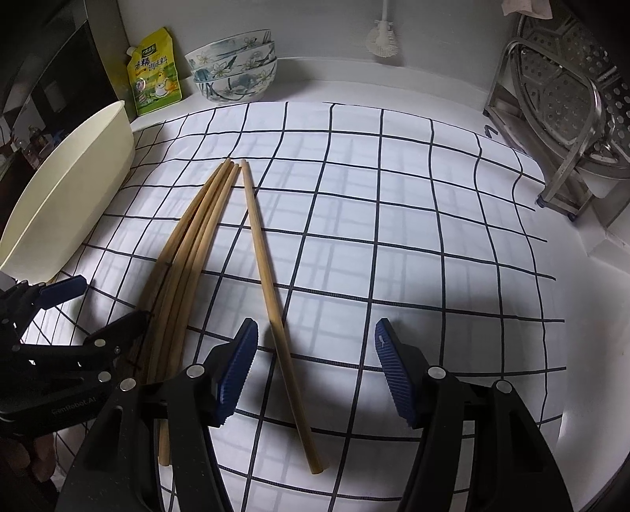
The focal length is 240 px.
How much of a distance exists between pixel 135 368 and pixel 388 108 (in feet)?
1.218

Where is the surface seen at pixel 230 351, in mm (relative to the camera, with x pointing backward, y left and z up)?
(-89, 34, -33)

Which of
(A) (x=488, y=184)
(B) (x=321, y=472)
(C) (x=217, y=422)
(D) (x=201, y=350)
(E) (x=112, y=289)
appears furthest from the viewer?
(A) (x=488, y=184)

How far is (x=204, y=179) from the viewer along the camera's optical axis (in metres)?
0.193

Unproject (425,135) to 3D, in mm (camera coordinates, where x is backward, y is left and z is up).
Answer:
(-175, -97, 118)

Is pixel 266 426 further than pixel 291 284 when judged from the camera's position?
No

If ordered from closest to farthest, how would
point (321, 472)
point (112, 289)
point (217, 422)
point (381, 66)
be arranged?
point (217, 422) → point (321, 472) → point (112, 289) → point (381, 66)

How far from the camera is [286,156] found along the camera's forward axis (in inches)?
7.83

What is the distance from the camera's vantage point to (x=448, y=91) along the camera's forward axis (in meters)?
0.263

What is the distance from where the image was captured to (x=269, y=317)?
0.438ft

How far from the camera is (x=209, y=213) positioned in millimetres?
169

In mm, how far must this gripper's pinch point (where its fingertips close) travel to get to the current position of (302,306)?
19

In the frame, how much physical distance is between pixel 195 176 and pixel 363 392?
22.1 centimetres

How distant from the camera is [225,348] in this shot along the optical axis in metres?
0.091

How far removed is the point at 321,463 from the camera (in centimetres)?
9.6

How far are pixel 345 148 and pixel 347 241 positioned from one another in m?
0.100

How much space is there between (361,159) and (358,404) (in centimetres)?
18.6

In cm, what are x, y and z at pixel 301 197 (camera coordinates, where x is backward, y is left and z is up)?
(-17.5, 1.1, 5.3)

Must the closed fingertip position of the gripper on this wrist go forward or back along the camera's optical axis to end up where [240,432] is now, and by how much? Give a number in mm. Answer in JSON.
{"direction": "back", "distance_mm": 24}

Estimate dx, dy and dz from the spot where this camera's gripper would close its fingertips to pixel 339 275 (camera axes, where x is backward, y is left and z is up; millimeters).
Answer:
(-16, -13, 32)

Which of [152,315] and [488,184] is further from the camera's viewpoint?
[488,184]

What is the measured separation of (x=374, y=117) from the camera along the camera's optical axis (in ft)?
0.601

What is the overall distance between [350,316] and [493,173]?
0.190 m

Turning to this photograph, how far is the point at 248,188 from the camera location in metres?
0.179

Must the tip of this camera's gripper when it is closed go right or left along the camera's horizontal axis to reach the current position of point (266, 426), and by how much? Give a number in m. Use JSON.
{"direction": "left", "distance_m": 0.027}

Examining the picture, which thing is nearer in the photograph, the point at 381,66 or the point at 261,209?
the point at 261,209

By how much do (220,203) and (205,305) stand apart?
0.080 m
